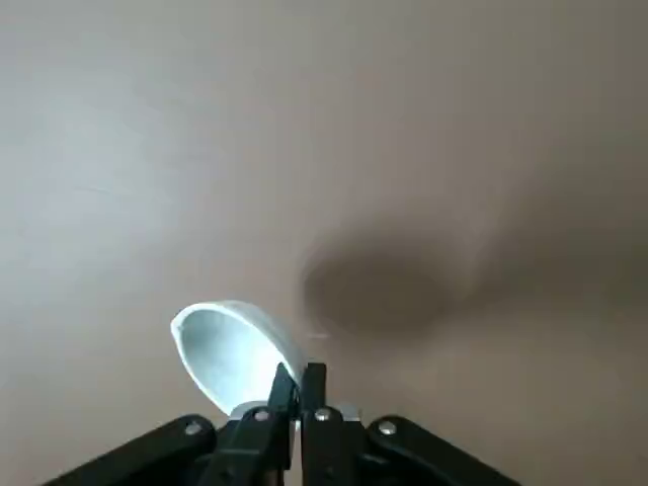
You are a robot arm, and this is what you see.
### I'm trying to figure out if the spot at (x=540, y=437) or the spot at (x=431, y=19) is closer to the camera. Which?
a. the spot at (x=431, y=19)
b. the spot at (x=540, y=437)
a. the spot at (x=431, y=19)

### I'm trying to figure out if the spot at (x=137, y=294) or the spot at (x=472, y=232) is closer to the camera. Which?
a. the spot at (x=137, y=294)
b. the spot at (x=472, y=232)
b. the spot at (x=472, y=232)

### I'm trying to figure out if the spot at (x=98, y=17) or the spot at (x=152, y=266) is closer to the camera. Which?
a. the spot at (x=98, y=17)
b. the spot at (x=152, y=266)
a. the spot at (x=98, y=17)

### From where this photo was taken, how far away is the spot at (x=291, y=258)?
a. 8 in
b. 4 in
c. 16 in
a. 8 in

